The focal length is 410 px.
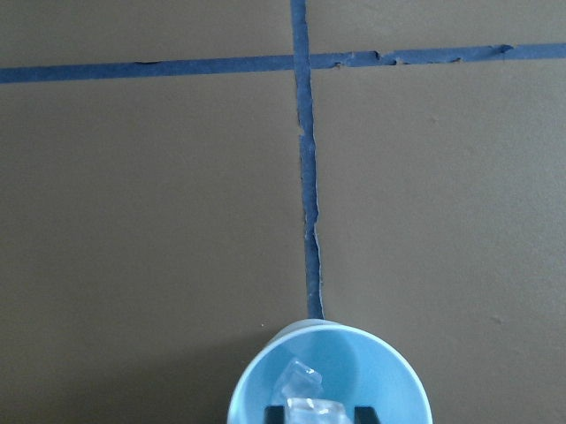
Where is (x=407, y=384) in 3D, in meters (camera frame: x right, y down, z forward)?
(0.049, 0.069, 0.162)

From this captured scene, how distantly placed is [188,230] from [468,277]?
0.168 meters

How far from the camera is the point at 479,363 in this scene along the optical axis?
23.7cm

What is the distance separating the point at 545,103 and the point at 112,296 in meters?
0.288

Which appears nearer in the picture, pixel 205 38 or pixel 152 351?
pixel 152 351

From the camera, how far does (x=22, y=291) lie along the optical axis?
239mm

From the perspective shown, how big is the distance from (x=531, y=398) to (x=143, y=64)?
30.5cm

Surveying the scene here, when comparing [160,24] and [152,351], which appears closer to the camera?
[152,351]

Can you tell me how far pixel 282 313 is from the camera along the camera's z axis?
23.9cm

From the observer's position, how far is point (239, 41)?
25.6 cm

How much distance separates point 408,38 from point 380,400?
0.212m

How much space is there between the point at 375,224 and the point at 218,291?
101 mm

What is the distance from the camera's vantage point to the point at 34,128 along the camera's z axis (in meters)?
0.249

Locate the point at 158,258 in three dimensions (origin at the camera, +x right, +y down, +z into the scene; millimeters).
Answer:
(-74, 28, 242)

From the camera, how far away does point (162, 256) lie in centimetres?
24.2

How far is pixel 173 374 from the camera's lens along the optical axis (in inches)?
9.23

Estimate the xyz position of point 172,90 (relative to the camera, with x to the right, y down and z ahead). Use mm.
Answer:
(-69, -74, 252)

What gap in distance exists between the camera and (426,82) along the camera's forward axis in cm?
25.5

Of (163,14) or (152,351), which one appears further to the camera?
(163,14)

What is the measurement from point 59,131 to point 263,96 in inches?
4.98

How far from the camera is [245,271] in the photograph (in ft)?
0.791
